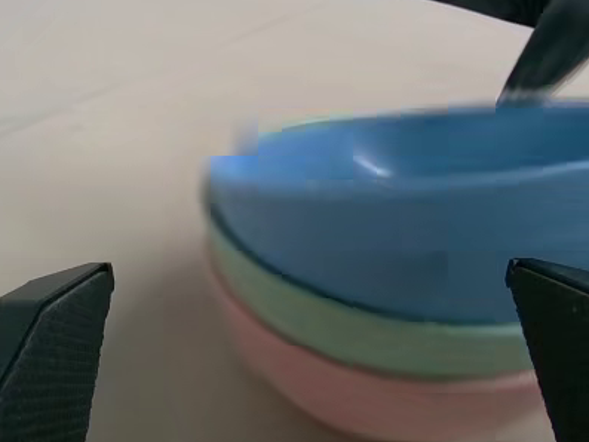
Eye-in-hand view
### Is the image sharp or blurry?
Blurry, with soft edges.

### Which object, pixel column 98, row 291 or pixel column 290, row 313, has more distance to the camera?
Pixel column 290, row 313.

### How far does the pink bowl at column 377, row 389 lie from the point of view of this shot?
Around 14.9 centimetres.

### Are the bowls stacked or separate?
The bowls are stacked inside one another.

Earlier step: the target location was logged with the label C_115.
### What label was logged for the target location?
The target location was logged as C_115.

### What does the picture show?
A stack of blue, green and pink bowls sits on a pale surface, with dark gripper fingers at the edges of the view.

